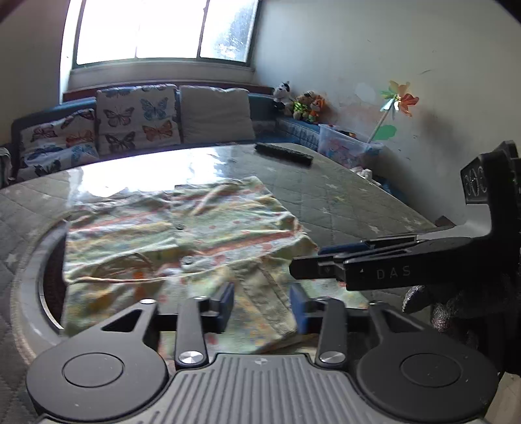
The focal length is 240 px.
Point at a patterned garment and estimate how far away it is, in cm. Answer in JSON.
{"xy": [165, 246], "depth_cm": 28.1}
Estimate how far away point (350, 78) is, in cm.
160.4
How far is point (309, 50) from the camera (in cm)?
181.5
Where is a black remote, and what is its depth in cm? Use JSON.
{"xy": [266, 149], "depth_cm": 65.3}
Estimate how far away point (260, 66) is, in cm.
241.5
